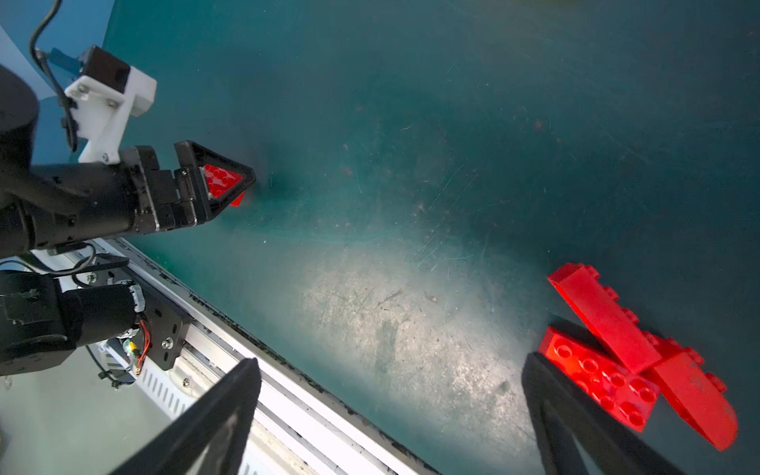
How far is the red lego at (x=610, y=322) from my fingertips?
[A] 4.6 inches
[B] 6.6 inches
B
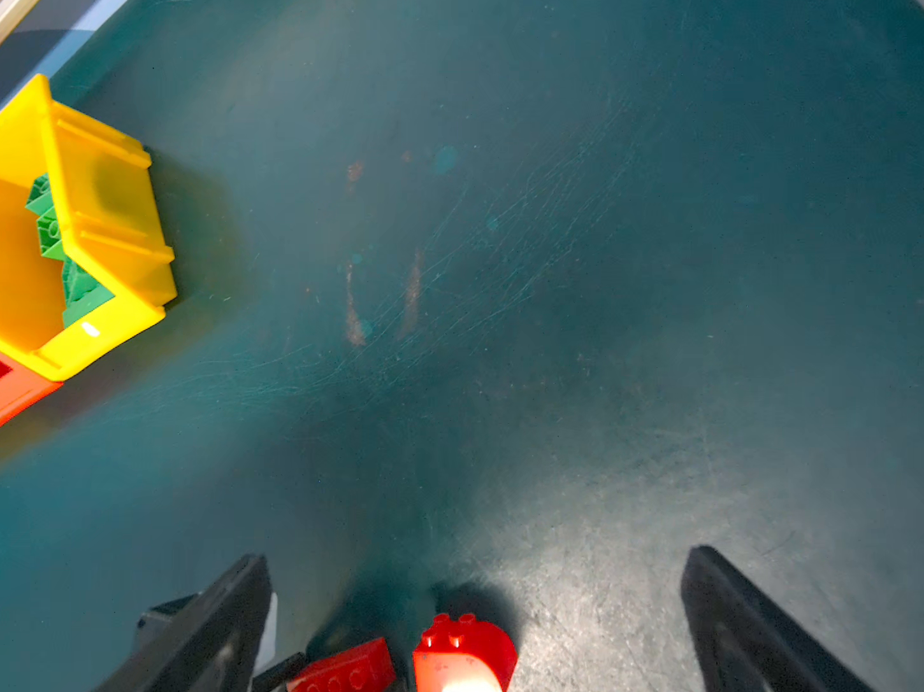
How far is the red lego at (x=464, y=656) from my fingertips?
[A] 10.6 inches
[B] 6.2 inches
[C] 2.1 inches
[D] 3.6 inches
B
